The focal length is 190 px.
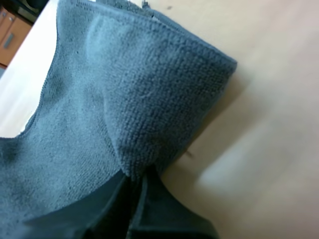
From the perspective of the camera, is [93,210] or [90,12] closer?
[93,210]

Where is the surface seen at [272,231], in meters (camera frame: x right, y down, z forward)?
(0.052, 0.051, 0.089)

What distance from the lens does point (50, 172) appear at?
0.167 m

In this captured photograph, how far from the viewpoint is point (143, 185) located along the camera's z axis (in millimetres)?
90

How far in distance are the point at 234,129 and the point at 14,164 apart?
207 mm

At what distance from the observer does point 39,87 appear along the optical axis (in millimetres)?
279

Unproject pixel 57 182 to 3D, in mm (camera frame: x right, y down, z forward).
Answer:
(-86, 50, 157)

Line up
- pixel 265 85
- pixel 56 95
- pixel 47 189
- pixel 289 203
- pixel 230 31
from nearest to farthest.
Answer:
1. pixel 289 203
2. pixel 265 85
3. pixel 230 31
4. pixel 47 189
5. pixel 56 95

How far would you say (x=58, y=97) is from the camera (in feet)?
0.630

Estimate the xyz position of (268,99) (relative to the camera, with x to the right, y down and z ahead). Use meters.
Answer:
(0.060, -0.012, 0.107)

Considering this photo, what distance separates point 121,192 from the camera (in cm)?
8.4

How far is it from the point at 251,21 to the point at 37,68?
0.312 meters

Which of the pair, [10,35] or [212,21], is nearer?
[212,21]

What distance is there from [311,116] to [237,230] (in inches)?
2.67

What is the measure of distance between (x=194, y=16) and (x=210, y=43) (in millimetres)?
34

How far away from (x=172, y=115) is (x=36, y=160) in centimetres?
15.2

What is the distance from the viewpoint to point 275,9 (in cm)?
11.9

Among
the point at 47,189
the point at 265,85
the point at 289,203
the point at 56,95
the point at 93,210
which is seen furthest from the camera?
the point at 56,95

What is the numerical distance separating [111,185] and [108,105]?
48 mm

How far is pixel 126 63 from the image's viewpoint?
0.354ft

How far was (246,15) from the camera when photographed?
12.9 centimetres

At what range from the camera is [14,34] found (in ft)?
5.709

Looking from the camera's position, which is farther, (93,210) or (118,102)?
(118,102)
